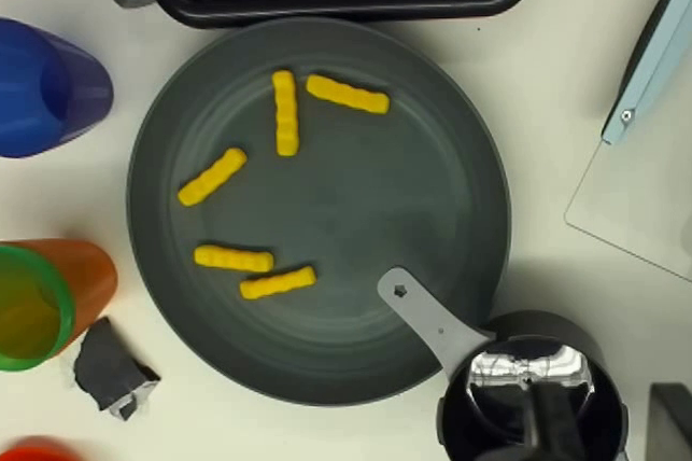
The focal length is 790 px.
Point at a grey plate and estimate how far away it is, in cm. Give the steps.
Position in the image: (385, 199)
Edges: (188, 345), (446, 76)
Span in pixels = √((446 − 188)² + (345 − 76)²) = 373 px
True span ≈ 25.1 cm
Distance from the camera = focal length × true span ÷ span in pixels = 790 × 25.1 ÷ 373 = 53.2 cm
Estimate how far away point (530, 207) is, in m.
0.54
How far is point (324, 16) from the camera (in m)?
0.49
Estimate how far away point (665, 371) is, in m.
0.56
